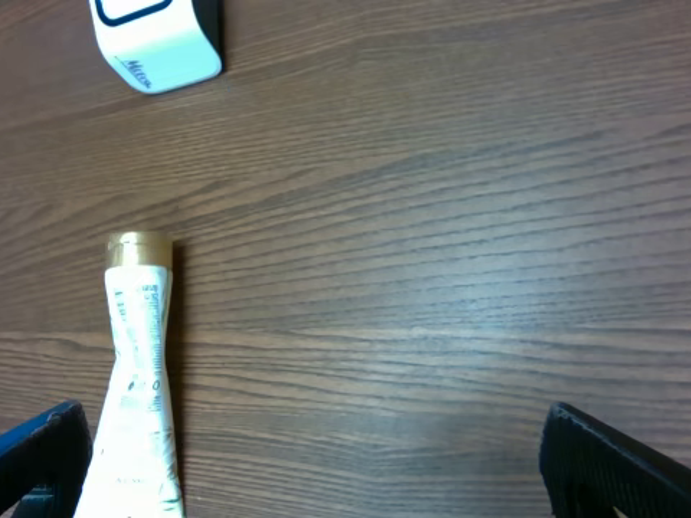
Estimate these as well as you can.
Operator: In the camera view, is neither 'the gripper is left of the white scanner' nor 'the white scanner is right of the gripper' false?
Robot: No.
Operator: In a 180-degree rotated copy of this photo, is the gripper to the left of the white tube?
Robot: Yes.
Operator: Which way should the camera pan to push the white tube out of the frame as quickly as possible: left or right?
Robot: Right.
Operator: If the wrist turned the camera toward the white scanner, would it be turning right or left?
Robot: Left.
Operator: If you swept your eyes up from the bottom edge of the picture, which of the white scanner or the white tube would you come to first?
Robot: The white tube.
